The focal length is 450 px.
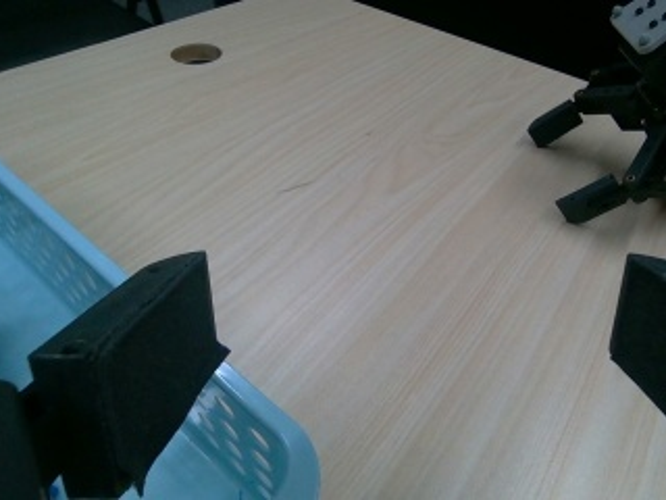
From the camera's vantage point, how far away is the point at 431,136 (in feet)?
1.250

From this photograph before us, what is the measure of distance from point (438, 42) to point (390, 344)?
420mm

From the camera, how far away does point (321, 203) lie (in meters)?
0.316

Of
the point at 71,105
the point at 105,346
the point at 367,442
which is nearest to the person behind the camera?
the point at 105,346

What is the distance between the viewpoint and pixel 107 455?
0.065m

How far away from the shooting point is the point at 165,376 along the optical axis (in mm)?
78

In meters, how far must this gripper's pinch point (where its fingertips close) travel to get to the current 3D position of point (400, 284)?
0.157

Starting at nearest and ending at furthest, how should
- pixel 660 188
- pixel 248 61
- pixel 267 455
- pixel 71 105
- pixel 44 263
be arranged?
pixel 267 455
pixel 44 263
pixel 660 188
pixel 71 105
pixel 248 61

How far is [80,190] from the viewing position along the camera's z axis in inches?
12.62

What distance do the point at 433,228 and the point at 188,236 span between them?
0.159 metres

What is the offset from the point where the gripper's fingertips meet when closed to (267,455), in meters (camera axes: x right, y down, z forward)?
(-0.040, 0.055, 0.027)

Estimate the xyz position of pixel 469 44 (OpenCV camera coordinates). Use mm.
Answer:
(163, -244, 524)

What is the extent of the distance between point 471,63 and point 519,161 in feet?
0.604

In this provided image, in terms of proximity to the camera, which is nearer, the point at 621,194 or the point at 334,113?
the point at 621,194

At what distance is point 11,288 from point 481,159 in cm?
32.6

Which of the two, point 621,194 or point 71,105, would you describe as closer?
point 621,194

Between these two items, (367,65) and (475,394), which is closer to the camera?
(475,394)

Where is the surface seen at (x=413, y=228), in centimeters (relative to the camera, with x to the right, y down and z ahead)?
(5.5, -1.5, 30.2)

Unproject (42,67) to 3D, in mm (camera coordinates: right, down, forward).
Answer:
(-267, -169, 442)

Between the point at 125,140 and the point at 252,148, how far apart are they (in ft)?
0.317

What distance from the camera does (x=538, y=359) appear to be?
233 mm

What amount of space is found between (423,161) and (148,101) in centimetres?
24.3

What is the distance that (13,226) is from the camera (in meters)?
0.230

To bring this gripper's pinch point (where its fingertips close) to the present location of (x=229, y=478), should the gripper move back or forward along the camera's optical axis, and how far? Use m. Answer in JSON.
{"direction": "forward", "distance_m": 0.079}

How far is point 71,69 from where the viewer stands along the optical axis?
17.37 inches

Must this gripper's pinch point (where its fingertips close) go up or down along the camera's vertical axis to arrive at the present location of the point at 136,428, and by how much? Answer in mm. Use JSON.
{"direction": "down", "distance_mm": 19}

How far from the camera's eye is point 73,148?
0.353 m
